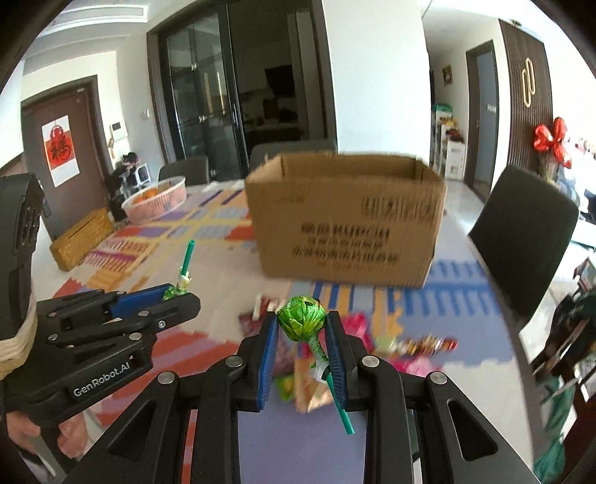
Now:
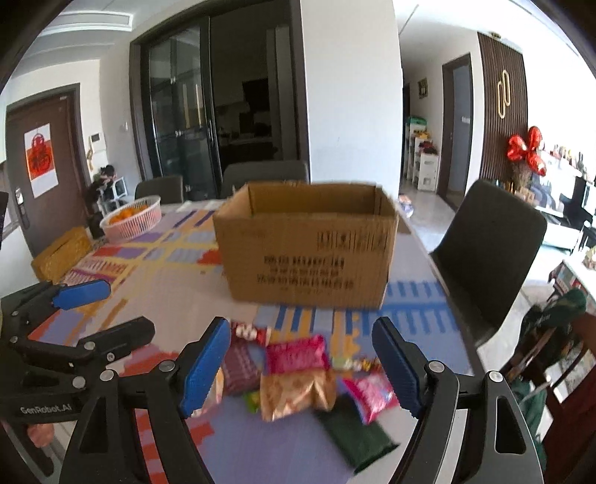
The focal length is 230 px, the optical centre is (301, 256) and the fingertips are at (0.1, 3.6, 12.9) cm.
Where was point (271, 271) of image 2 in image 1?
[308, 243]
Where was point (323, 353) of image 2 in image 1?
[365, 333]
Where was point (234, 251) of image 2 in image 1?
[268, 219]
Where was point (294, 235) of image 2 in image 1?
[336, 200]
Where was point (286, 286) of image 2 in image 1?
[324, 259]
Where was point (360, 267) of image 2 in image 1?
[406, 239]
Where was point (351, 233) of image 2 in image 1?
[398, 199]
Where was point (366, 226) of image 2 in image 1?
[415, 192]
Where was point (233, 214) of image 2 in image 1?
[268, 179]
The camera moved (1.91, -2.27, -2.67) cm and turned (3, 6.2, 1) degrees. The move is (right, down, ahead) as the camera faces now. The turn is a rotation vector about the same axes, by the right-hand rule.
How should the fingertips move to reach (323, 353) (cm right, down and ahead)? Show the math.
In image 1: (365, 333)
Lens distortion: too large to triangulate
Depth ≈ 26.2 cm
Right of the camera ≈ 2.6 cm
Down from the camera ≈ 11.8 cm
Offset = (right, down, depth) - fingertips = (2.6, 11.8, 26.2) - (0.1, 3.6, 12.9) = (2.5, 8.2, 13.3) cm
Between the fingers? no
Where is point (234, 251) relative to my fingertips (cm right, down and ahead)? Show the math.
In image 1: (268, 219)
Lens distortion: small
Corrected for the turn = (268, 219) rotated by (-3, -6.2, -1) degrees = (242, 231)
Shift in y = 231 - 251 = -20 px
Pixels from centre = 231 - 256 = -25 px
Depth = (focal length · move down - pixels from centre · move ahead) / shift = (230 · (-2.27) - (-25) · (-2.67)) / (-20) = (-522.1 - 66.75) / (-20) = -588.85 / (-20) = 29.4 cm
Right of the camera ≈ -8.8 cm
Down from the camera ≈ -0.6 cm
Offset = (right, down, depth) - fingertips = (-8.8, -0.6, 29.4) - (0.1, 3.6, 12.9) = (-8.9, -4.2, 16.5) cm
Between the fingers? no
